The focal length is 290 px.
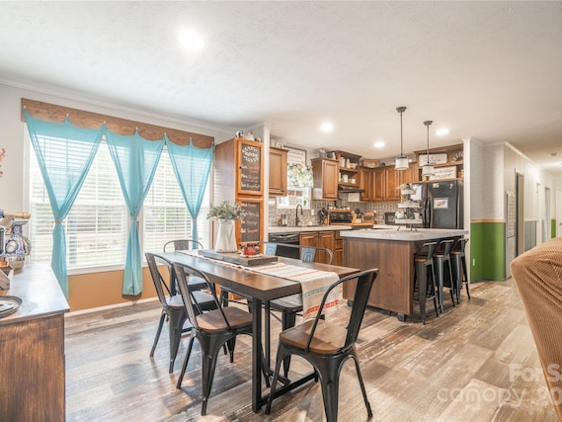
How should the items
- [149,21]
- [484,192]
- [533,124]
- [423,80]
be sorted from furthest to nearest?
[484,192] > [533,124] > [423,80] > [149,21]

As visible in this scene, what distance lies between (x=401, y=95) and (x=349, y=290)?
2433 millimetres

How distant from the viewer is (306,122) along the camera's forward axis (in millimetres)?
4267

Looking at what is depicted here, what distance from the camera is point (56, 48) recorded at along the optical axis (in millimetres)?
2530

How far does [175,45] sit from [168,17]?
0.36m

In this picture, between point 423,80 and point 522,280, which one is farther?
point 423,80

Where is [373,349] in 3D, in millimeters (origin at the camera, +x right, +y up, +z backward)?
(830, -1228, -2557)

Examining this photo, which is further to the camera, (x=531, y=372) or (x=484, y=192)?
(x=484, y=192)

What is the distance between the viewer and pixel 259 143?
4.31 meters

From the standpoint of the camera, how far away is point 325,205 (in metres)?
6.43

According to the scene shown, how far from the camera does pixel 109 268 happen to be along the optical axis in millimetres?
3749

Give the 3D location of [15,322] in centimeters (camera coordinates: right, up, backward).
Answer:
(-96, -41, -111)

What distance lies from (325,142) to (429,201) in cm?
219

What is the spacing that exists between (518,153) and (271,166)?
5.05 meters

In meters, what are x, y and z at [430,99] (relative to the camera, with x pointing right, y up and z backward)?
(1.74, 1.30, -3.31)

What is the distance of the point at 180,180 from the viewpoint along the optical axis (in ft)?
13.8

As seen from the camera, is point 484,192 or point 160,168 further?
point 484,192

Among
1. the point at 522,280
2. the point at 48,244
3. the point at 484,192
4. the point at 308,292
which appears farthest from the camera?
the point at 484,192

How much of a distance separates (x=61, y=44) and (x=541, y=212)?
1072cm

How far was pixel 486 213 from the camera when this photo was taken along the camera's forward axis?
17.2 ft

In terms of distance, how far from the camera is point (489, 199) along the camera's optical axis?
5184 millimetres

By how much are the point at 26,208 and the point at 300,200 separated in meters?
4.09

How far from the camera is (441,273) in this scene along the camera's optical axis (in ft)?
11.3
